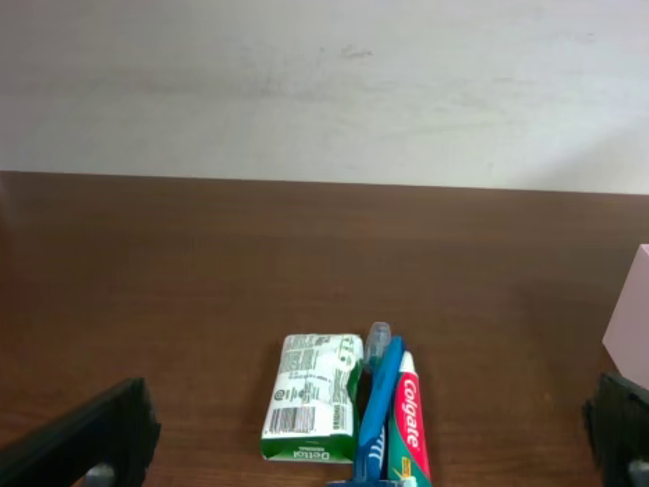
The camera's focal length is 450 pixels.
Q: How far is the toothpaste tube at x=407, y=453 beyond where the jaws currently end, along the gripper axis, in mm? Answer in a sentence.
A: Along the gripper's pointing direction, the toothpaste tube at x=407, y=453 lies ahead of the fingertips by 102 millimetres.
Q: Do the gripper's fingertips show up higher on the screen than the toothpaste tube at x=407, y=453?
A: Yes.
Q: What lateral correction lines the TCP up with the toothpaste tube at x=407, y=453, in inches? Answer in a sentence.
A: With respect to the gripper tips, the lateral displacement of the toothpaste tube at x=407, y=453 is 0.7 inches to the right.
